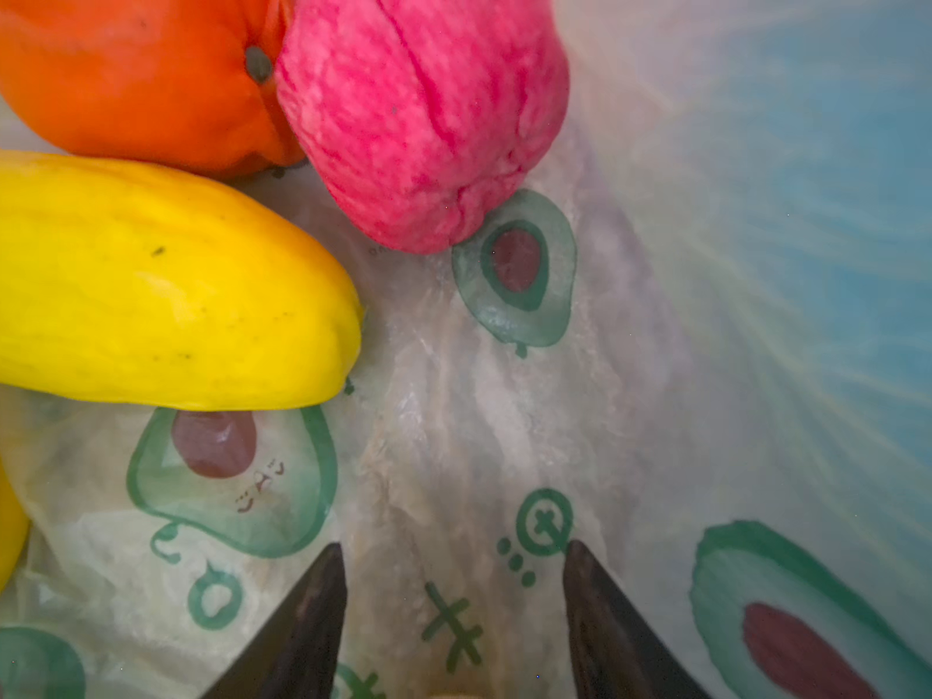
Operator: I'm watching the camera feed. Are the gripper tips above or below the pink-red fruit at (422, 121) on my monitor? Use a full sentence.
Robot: In the frame, the gripper tips are below the pink-red fruit at (422, 121).
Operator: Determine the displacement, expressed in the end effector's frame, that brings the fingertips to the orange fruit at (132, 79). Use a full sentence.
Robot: Move the gripper 0.069 m to the left, 0.097 m up and 0.040 m forward.
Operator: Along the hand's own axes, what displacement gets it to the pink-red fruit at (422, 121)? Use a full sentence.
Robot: The gripper should go 0.004 m to the left, 0.089 m up and 0.023 m forward.
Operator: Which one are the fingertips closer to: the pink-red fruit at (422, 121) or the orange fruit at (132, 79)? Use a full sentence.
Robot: When the pink-red fruit at (422, 121) and the orange fruit at (132, 79) are compared by distance to the fingertips, the closer is the pink-red fruit.
